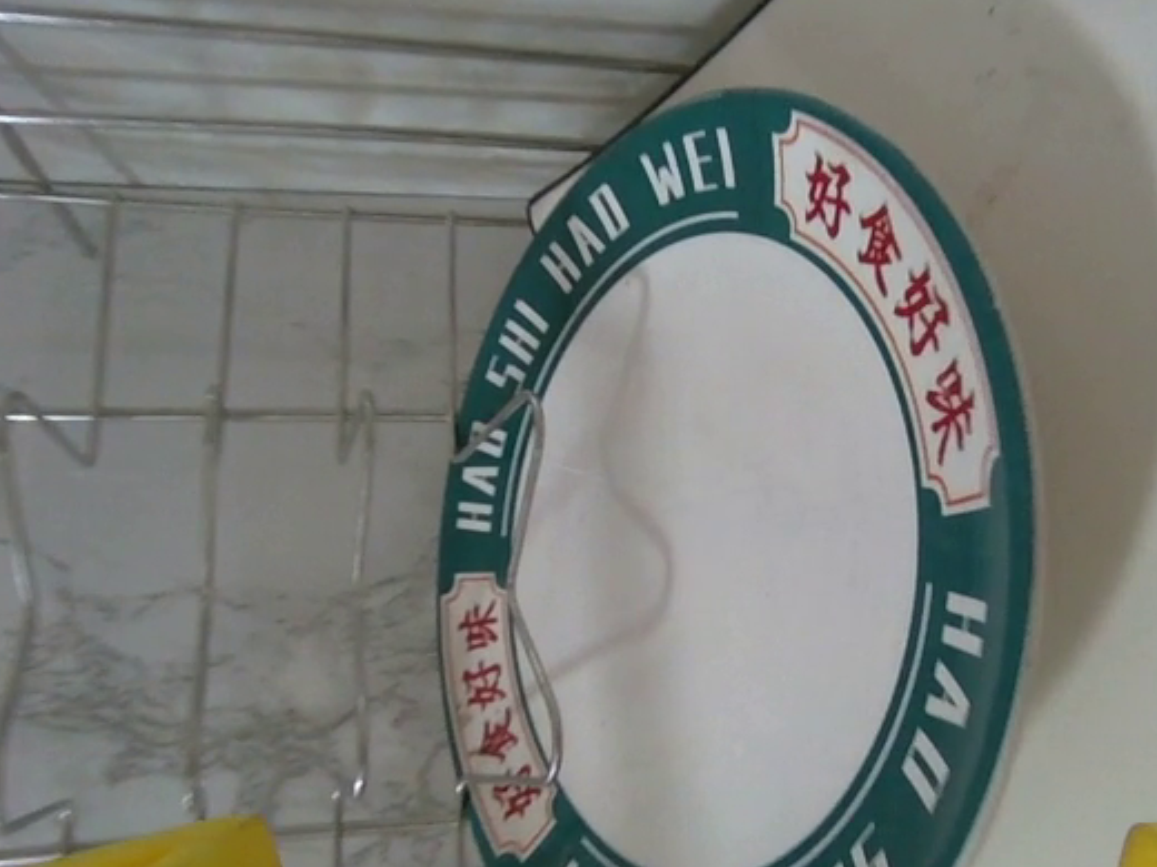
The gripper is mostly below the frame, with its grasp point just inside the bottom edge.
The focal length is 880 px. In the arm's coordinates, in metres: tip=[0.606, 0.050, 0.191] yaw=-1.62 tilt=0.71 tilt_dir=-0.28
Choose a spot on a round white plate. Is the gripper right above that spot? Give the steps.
Round white plate: at (739, 545)
Going straight down, the gripper lands at: (607, 812)
Gap right in the image: about 0.021 m
Gap up in the image: about 0.052 m
Image right, in the arm's axes = (cos(yaw), sin(yaw)) = (cos(-1.62), sin(-1.62)) = (-0.049, -0.999)
Image up, in the arm's axes = (-sin(yaw), cos(yaw)) = (0.999, -0.049)
Move = gap right * image right + gap up * image up = 0.021 * (-0.049, -0.999) + 0.052 * (0.999, -0.049) = (0.051, -0.024) m
Goal = tip + move = (0.606, 0.050) + (0.051, -0.024) = (0.657, 0.026) m
Length of the move = sqrt(0.051^2 + (-0.024)^2) = 0.056 m
Lined up (within 0.02 m)? 0.056 >= 0.02, so no
